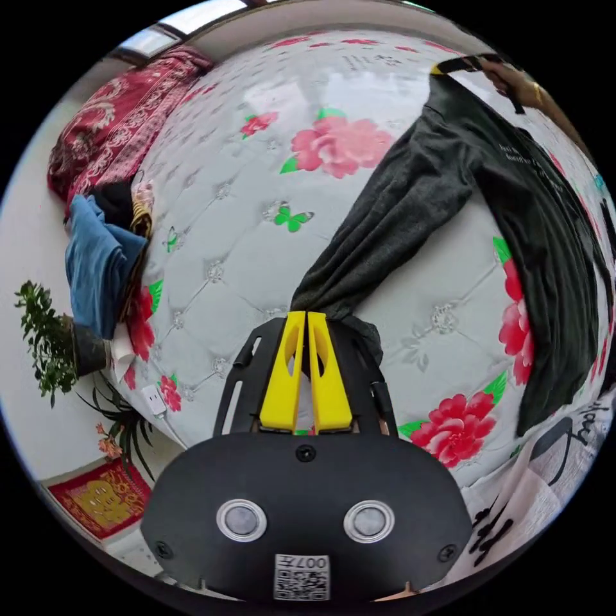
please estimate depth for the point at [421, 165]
Looks like 5.6 inches.
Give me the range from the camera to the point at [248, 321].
Close to 8.7 inches.
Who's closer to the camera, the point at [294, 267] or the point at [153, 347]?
The point at [294, 267], I think.
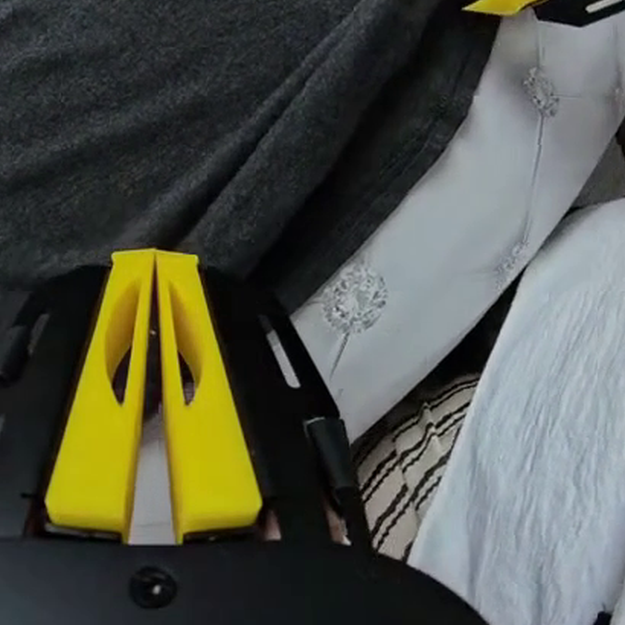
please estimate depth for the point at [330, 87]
Looks like 7.6 inches.
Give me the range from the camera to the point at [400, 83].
Close to 8.5 inches.
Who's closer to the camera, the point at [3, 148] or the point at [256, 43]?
The point at [3, 148], I think.
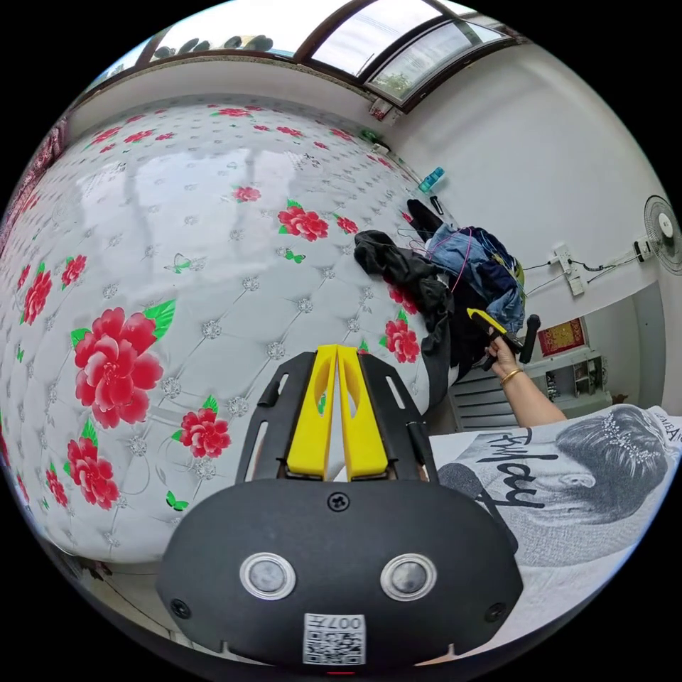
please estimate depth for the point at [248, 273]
Looks like 13.9 inches.
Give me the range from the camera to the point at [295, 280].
Close to 15.9 inches.
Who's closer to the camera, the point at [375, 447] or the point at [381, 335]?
The point at [375, 447], I think.
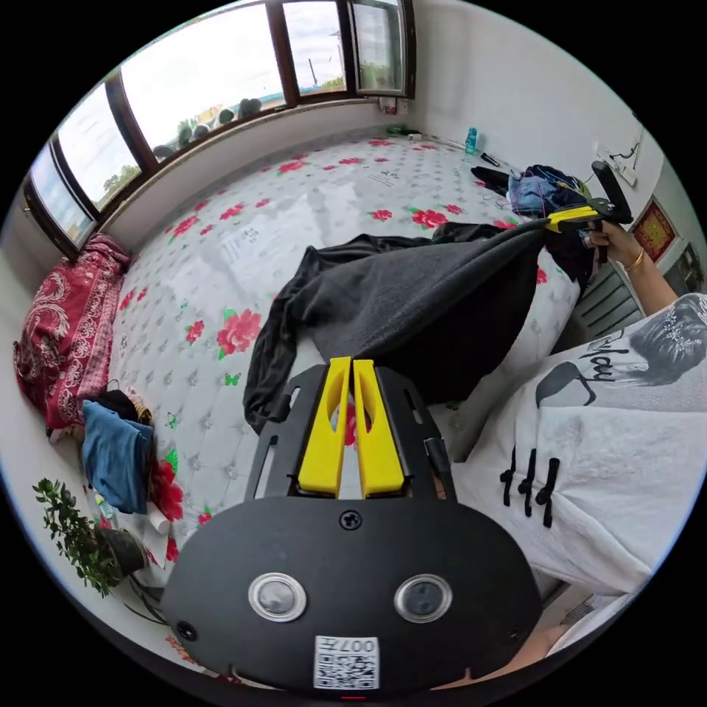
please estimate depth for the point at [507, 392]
Looks like 15.6 inches.
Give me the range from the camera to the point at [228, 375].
Close to 18.4 inches.
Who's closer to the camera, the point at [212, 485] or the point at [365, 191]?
The point at [212, 485], I think.
